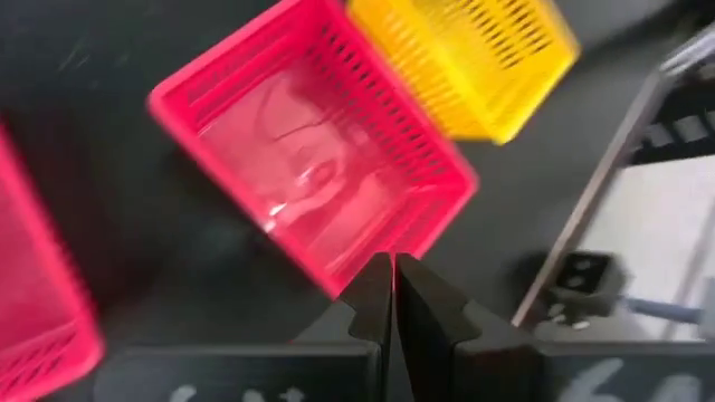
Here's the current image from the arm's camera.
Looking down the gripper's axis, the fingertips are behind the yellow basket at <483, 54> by 23.7 cm.
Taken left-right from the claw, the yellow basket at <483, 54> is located 9.4 cm right.
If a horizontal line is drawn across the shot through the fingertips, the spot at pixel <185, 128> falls above it.
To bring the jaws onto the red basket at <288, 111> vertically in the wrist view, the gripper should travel 3.2 cm up.
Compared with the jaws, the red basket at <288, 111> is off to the left.
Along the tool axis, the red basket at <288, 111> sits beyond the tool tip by 14.7 cm.
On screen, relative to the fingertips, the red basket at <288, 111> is higher.
